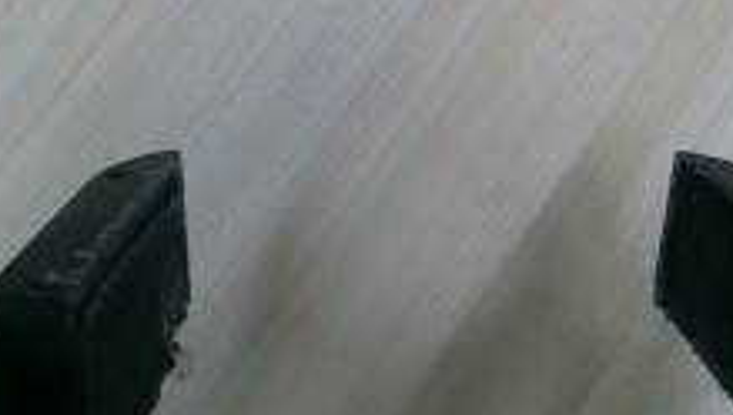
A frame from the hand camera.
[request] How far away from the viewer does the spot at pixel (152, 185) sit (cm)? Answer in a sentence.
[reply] The distance from the camera to the spot at pixel (152, 185) is 8.5 cm.
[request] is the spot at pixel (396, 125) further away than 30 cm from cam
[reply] No
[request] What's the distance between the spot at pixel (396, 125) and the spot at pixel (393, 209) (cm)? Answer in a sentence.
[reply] The straight-line distance between the spot at pixel (396, 125) and the spot at pixel (393, 209) is 1.5 cm.
